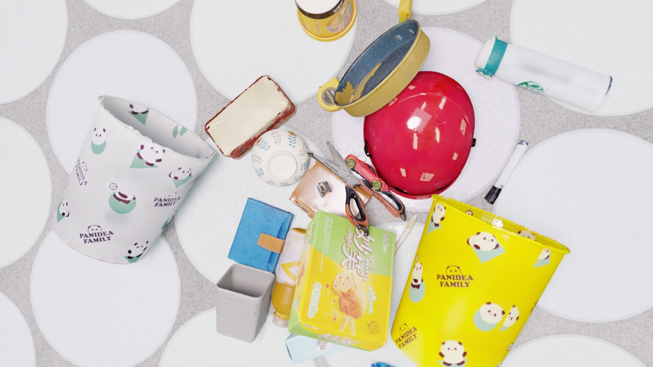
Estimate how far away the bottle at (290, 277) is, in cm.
90.6
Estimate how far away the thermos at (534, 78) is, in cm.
84.0
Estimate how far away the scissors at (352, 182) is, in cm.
88.2
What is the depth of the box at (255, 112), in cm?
91.8
